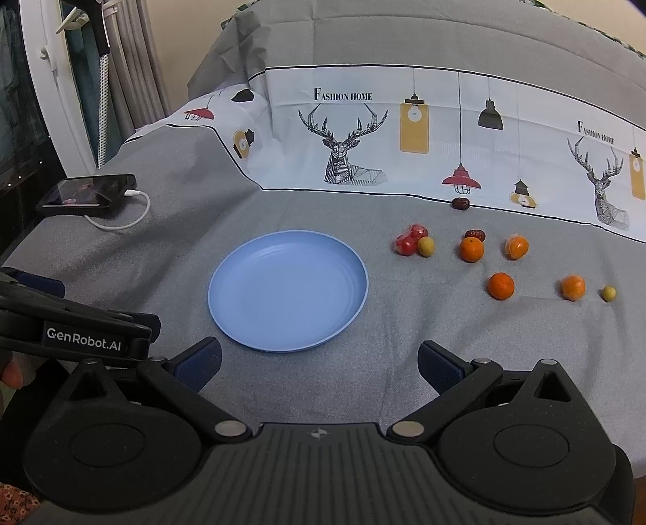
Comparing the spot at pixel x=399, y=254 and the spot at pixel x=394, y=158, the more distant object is the spot at pixel x=394, y=158.
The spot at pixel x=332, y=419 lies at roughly 0.263 m from the camera.
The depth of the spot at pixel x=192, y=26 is 0.675 m.
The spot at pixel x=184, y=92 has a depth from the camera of 0.854 m.
